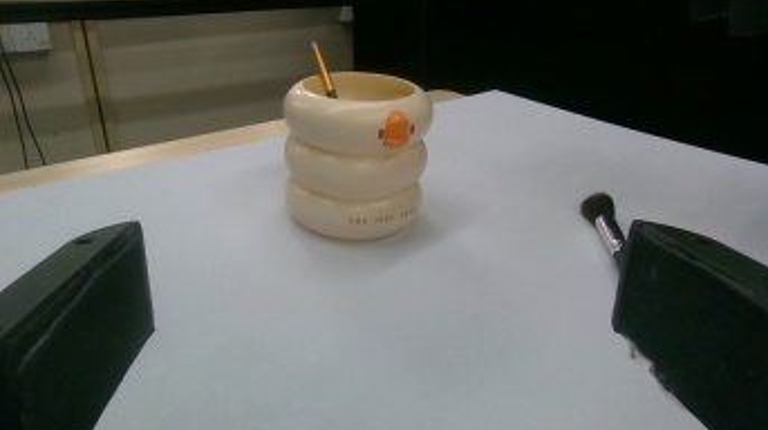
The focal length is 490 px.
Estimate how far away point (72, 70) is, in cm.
136.0
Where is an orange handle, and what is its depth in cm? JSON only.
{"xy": [321, 70], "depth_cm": 35.3}
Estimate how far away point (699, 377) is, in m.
0.07
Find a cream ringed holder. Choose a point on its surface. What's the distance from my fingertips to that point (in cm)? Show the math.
Where the fingertips would meet: at (373, 239), depth ≈ 11.4 cm
Cream ringed holder: at (354, 153), depth ≈ 30.5 cm
Ahead = object depth − fingertip depth = 30.5 − 11.4 = 19.1 cm
Right of the fingertips ≈ 0.5 cm
Down from the fingertips ≈ -4.1 cm
Straight-line distance = √(ahead² + right² + down²) = √(19.1² + 0.5² + (-4.1)²) = 19.5 cm
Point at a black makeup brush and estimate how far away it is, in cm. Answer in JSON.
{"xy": [603, 225], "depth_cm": 35.6}
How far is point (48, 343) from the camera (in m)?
0.06
